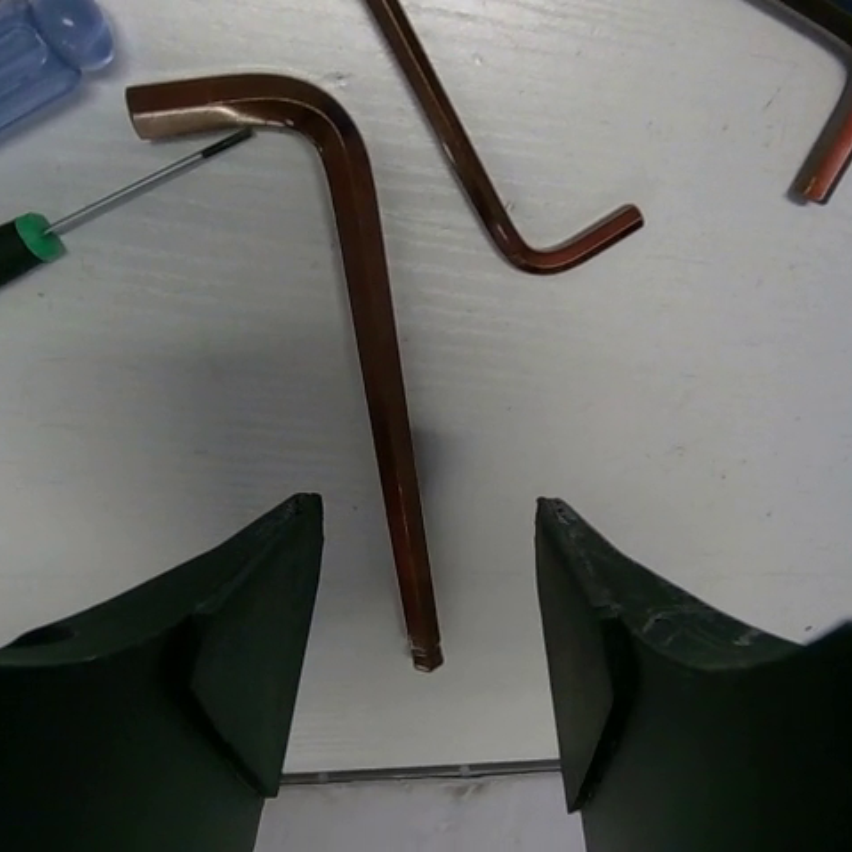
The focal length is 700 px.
If grasping right here misses the thin metal rod at pixel (127, 194), should the retry be further to the left or right in the camera view?
Answer: left
Suppose the thin metal rod at pixel (127, 194) is slid to the right in the camera's view while the gripper stays still. Relative to the gripper, is the thin metal rod at pixel (127, 194) moving away from it or toward it?
Answer: toward it
